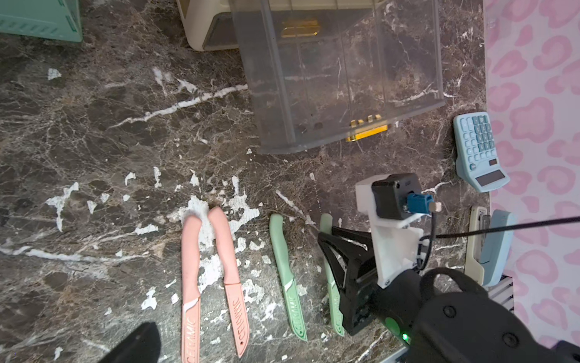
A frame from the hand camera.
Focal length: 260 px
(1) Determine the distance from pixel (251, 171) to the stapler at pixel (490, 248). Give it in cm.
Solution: approx. 51.4 cm
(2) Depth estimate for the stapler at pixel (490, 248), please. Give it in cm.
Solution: approx. 52.4 cm
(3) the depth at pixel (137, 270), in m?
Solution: approx. 0.253 m
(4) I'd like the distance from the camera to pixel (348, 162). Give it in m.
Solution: approx. 0.389 m
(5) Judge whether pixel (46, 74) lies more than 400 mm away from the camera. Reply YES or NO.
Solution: NO
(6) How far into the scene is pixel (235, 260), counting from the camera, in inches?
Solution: approx. 11.6 in
